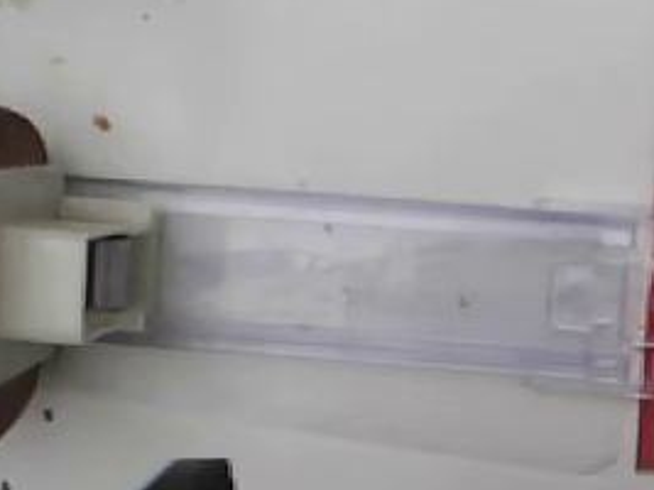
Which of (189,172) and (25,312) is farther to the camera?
(189,172)

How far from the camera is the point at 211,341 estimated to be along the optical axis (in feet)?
0.838

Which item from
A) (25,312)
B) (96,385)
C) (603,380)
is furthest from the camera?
(96,385)

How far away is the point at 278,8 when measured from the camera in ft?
0.810

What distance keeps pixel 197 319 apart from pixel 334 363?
30mm

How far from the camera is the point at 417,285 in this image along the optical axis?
0.807ft

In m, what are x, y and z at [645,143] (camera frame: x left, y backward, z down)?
(-0.064, -0.234, -0.020)

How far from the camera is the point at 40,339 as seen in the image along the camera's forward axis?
21.6 centimetres

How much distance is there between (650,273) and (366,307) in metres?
0.059

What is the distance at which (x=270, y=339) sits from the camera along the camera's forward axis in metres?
0.253

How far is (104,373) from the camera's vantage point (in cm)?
26.2

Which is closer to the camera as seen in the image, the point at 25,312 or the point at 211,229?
the point at 25,312

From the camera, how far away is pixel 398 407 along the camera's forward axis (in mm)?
249

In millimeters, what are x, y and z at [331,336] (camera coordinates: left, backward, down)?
(-1, -251, 19)

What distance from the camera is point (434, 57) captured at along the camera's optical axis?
24.1 centimetres

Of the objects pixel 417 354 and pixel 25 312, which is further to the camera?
pixel 417 354

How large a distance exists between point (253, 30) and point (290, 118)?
0.019 m

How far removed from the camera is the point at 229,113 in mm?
251

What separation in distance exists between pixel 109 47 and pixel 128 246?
0.044 metres

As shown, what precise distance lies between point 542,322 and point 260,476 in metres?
0.068

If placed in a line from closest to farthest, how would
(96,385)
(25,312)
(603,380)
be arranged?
(25,312) < (603,380) < (96,385)

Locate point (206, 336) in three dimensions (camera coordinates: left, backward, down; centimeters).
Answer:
(2.4, -25.6, 1.9)
